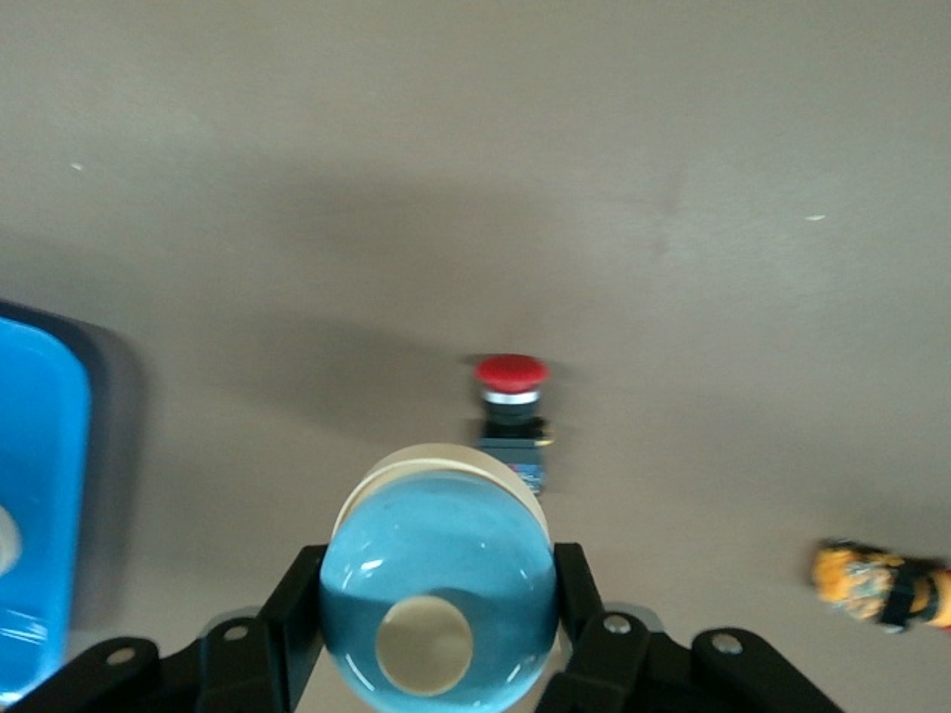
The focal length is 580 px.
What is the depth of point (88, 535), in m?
0.379
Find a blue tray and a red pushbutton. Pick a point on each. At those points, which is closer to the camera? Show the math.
Blue tray: at (45, 385), depth ≈ 35.1 cm
Red pushbutton: at (507, 372), depth ≈ 30.3 cm
Comparison: 30.3 < 35.1
Closer to the camera: red pushbutton
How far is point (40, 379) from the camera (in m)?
0.351
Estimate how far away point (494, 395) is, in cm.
30.4
